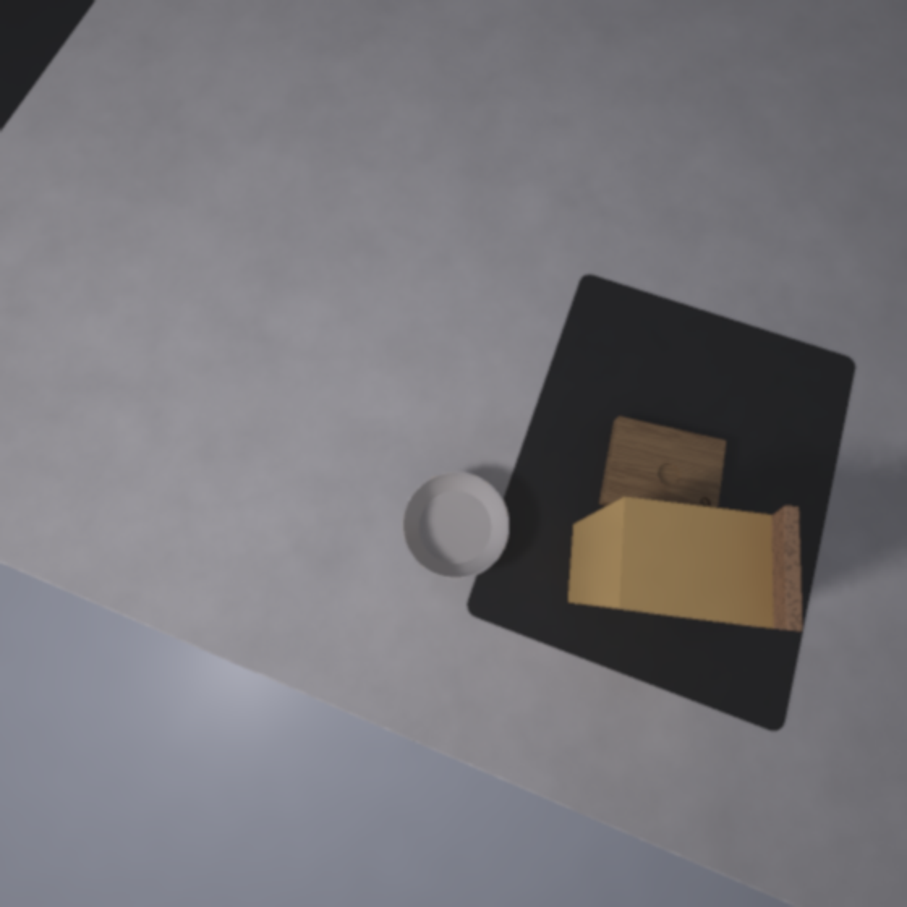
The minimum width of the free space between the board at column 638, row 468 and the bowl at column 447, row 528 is 8.1 centimetres.
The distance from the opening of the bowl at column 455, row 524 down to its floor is 1.8 centimetres.
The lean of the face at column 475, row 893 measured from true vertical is 90 deg.
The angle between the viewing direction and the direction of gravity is 14 deg.
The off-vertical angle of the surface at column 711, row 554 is 90 deg.
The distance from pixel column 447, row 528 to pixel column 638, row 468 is 16.5 centimetres.
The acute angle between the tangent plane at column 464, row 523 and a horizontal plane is 0 deg.
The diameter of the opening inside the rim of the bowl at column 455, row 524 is 8.2 centimetres.
